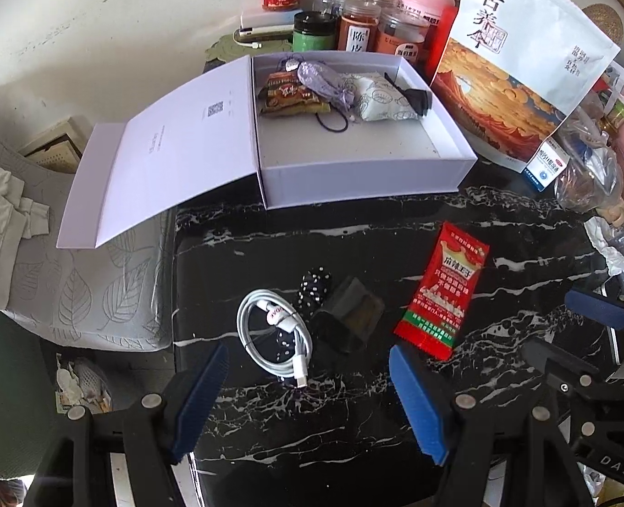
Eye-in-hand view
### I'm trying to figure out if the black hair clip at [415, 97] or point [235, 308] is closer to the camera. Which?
point [235, 308]

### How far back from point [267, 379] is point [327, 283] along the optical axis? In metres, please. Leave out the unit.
0.041

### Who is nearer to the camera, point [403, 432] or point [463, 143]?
point [403, 432]

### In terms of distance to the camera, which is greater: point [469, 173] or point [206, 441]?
point [469, 173]

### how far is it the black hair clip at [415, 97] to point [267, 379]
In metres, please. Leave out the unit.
0.427

